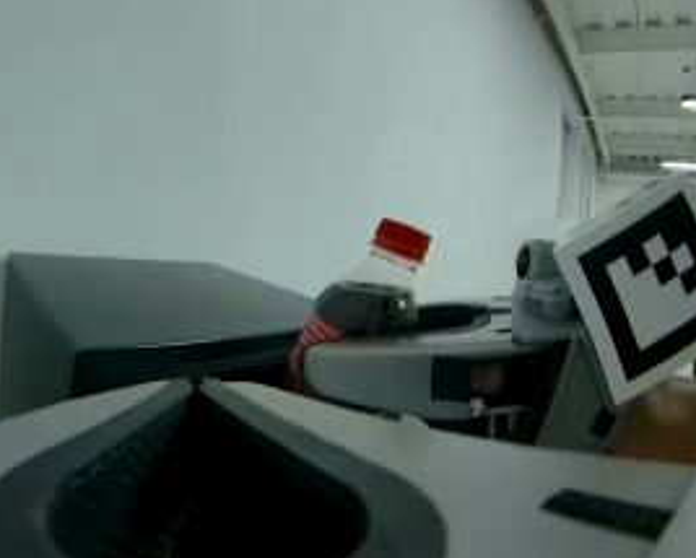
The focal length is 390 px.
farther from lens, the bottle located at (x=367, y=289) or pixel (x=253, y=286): Pixel (x=253, y=286).
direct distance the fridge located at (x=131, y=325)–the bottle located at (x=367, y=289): 20.2cm.
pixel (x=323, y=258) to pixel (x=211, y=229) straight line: 35.1cm.
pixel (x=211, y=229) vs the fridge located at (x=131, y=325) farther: Pixel (x=211, y=229).
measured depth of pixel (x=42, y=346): 27.6cm.
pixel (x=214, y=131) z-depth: 64.9cm.
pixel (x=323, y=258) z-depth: 99.3cm.
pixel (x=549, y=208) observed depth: 325.4cm.
